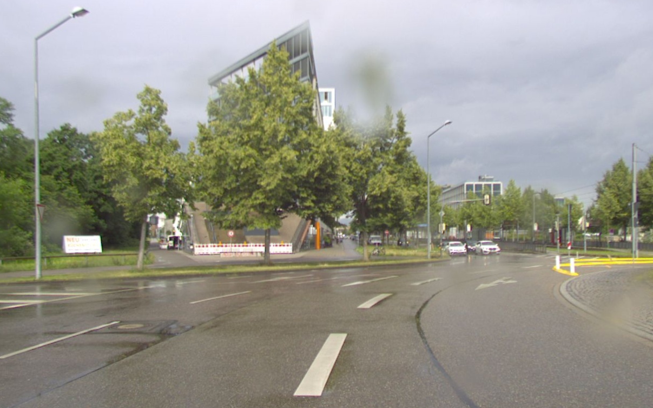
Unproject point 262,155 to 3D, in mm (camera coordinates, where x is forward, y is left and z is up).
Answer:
(31938, 3768, 2771)

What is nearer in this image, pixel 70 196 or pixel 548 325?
pixel 548 325

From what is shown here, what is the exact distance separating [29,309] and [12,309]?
58cm

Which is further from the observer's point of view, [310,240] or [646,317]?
[310,240]

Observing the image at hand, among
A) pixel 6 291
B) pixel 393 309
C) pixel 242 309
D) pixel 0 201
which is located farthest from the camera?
pixel 0 201

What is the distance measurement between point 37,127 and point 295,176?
44.0ft

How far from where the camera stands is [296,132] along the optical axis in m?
34.8

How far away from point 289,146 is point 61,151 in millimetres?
56846

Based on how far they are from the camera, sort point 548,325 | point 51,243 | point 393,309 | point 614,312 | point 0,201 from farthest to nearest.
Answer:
point 51,243 > point 0,201 > point 393,309 > point 614,312 > point 548,325

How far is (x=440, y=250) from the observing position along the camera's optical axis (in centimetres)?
4858

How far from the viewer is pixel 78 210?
197 feet

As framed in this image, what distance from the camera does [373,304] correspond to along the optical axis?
11604 mm

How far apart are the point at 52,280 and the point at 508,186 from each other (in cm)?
5521

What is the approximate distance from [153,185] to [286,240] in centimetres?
3616

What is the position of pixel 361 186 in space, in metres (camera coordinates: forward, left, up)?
(37.95, -2.45, 1.19)

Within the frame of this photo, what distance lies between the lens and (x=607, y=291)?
12364mm

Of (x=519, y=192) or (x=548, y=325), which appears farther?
(x=519, y=192)

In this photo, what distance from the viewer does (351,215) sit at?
3970cm

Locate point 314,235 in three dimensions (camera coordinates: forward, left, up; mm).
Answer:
(76489, 1657, -4367)

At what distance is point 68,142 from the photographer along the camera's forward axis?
77.8m

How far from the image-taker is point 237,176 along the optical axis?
106ft

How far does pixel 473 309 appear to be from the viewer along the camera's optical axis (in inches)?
405

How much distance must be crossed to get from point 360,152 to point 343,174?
581 centimetres
